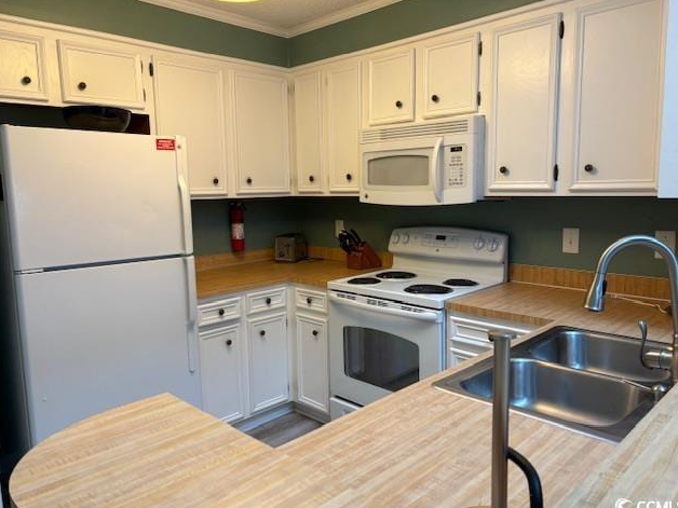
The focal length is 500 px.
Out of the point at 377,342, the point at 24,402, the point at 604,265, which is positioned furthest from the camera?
the point at 377,342

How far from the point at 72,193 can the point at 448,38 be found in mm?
1925

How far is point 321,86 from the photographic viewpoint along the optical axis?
3.26 metres

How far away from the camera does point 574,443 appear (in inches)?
40.8

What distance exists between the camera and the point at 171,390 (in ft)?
8.21

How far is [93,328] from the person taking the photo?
2222mm

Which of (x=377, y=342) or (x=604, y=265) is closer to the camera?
(x=604, y=265)

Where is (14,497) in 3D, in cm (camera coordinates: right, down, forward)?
(-55, 42, 86)

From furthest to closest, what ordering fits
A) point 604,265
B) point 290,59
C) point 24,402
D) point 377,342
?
point 290,59, point 377,342, point 24,402, point 604,265

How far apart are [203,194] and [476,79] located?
167 cm

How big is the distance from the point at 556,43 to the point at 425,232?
1.23 m

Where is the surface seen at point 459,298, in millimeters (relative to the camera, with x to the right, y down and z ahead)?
(565, 208, 2369)

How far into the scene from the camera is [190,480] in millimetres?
896

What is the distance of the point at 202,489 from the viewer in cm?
87

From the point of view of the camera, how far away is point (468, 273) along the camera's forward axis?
284 cm

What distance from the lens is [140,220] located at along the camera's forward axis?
7.63ft

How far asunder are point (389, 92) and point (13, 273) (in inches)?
81.1

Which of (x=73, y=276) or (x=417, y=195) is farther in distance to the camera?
(x=417, y=195)

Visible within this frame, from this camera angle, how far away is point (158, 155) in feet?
7.78

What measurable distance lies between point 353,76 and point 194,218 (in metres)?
1.37

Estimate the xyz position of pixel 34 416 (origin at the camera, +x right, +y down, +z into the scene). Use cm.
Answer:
(-127, 68, 211)

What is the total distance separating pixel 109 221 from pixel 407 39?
1.80 metres
